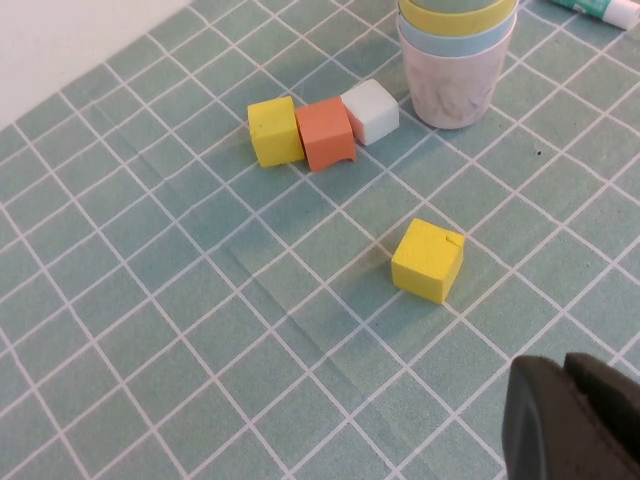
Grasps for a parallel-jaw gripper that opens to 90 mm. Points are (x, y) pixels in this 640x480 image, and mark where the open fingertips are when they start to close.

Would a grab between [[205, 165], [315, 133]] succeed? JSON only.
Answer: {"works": false, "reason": "finger_hits_object"}

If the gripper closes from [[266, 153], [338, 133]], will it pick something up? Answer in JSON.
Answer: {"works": false, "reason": "too_narrow"}

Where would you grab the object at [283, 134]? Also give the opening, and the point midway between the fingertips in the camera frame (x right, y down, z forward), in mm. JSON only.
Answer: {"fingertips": [[247, 159], [358, 127]], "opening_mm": 89, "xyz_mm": [-15, -79, 468]}

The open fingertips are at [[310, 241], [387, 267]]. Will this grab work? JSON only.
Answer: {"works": false, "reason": "finger_hits_object"}

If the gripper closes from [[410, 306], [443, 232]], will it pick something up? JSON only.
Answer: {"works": true}

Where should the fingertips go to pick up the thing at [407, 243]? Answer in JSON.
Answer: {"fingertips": [[387, 253], [470, 285]]}

